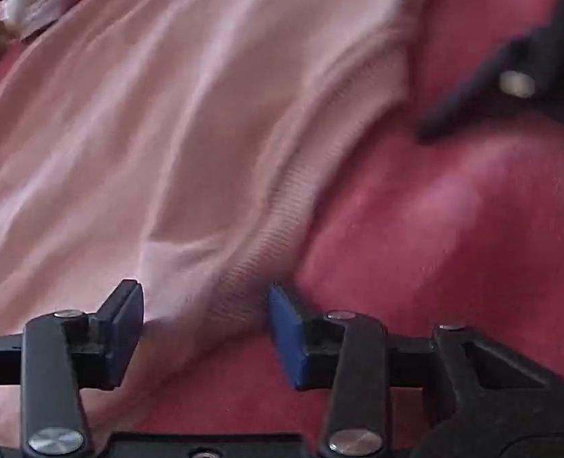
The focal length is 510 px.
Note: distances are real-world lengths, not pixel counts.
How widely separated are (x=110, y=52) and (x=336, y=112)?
16.8 centimetres

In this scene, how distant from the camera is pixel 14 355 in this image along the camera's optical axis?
0.091 m

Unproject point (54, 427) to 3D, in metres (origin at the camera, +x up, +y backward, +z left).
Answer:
(-0.029, -0.063, 0.031)

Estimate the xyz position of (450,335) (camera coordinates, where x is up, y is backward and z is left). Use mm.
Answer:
(-21, -95, -33)

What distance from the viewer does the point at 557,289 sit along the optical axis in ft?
0.341

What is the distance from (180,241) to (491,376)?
0.343 feet

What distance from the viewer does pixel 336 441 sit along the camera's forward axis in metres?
0.065

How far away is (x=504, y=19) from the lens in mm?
148

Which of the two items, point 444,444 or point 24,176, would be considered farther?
point 24,176

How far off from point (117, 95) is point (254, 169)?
0.105m

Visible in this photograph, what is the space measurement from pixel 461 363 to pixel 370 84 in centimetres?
10.2

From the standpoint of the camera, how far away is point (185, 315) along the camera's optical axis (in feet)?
0.464

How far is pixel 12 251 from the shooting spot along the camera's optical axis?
0.210 meters

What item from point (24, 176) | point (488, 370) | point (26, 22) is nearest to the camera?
point (488, 370)

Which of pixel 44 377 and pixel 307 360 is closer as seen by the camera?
pixel 44 377

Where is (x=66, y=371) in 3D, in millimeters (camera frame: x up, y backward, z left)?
(-26, -80, 36)

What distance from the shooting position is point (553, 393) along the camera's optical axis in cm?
7.1

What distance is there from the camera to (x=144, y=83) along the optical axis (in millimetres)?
222

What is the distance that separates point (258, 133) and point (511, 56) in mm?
87

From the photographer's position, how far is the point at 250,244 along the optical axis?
0.144 meters

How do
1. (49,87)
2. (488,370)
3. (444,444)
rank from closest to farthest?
(444,444)
(488,370)
(49,87)

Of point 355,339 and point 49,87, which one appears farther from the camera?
point 49,87
